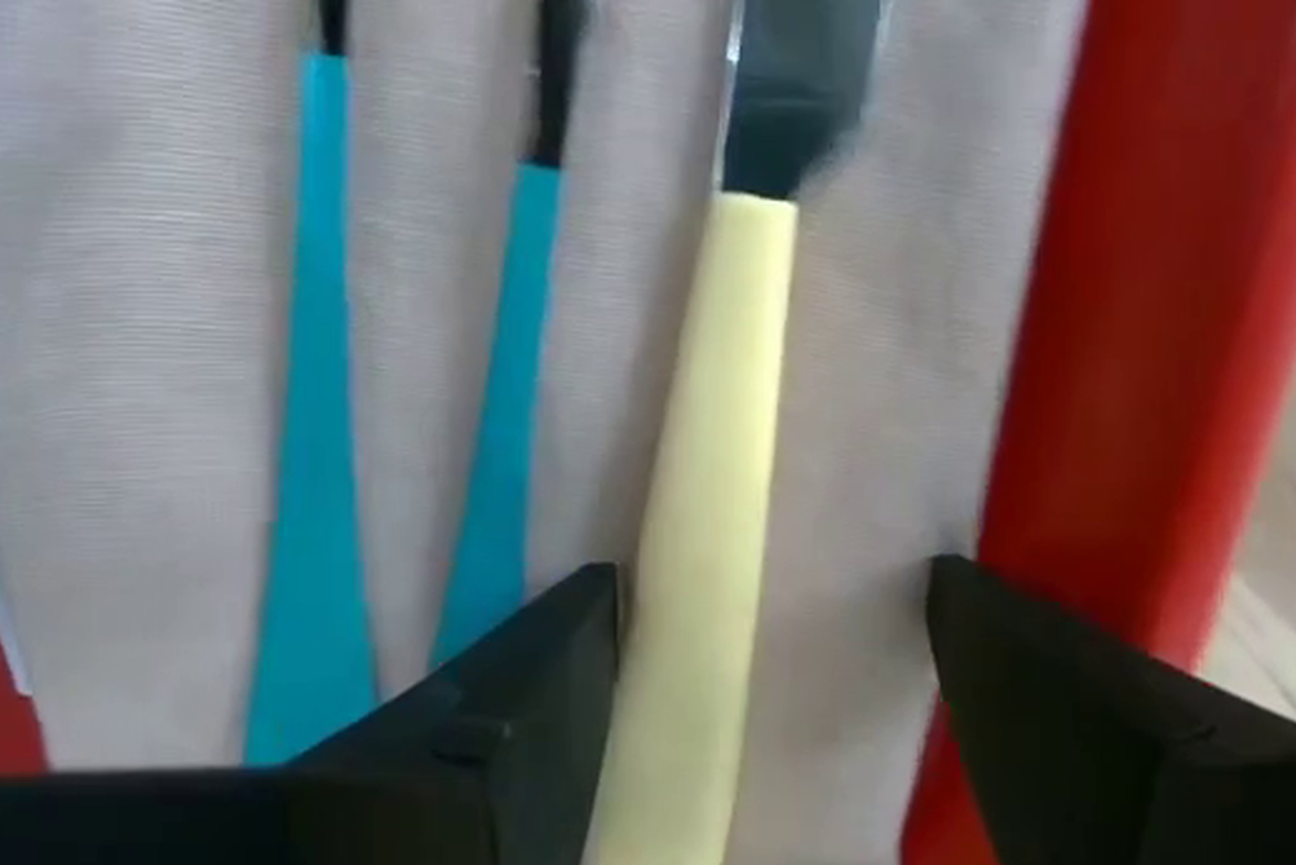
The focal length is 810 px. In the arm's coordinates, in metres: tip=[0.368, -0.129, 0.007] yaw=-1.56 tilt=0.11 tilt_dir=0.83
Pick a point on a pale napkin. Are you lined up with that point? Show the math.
Pale napkin: at (154, 377)
Going straight down, the gripper lands at: (775, 591)
Error right in the image ≈ -0.074 m
Error up in the image ≈ 0.030 m
Image right, in the arm's axes = (cos(yaw), sin(yaw)) = (cos(-1.56), sin(-1.56)) = (0.011, -1.000)
Image up, in the arm's axes = (-sin(yaw), cos(yaw)) = (1.000, 0.011)
Move = error right × image right + error up × image up = -0.074 × (0.011, -1.000) + 0.030 × (1.000, 0.011) = (0.029, 0.074) m
New position = tip + move = (0.368, -0.129) + (0.029, 0.074) = (0.397, -0.055) m
Distance to move = √(0.029² + 0.074²) = 0.079 m
Lined up (within 0.02 m)? 0.079 ≥ 0.02, so no
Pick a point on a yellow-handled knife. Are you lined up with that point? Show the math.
Yellow-handled knife: at (705, 480)
Going straight down, the gripper lands at: (775, 591)
Error right in the image ≈ -0.009 m
Error up in the image ≈ 0.018 m
Image right, in the arm's axes = (cos(yaw), sin(yaw)) = (cos(-1.56), sin(-1.56)) = (0.011, -1.000)
Image up, in the arm's axes = (-sin(yaw), cos(yaw)) = (1.000, 0.011)
Move = error right × image right + error up × image up = -0.009 × (0.011, -1.000) + 0.018 × (1.000, 0.011) = (0.018, 0.009) m
New position = tip + move = (0.368, -0.129) + (0.018, 0.009) = (0.386, -0.120) m
Distance to move = √(0.018² + 0.009²) = 0.02012 m
Lined up (within 0.02 m)? 0.02012 ≥ 0.02, so no
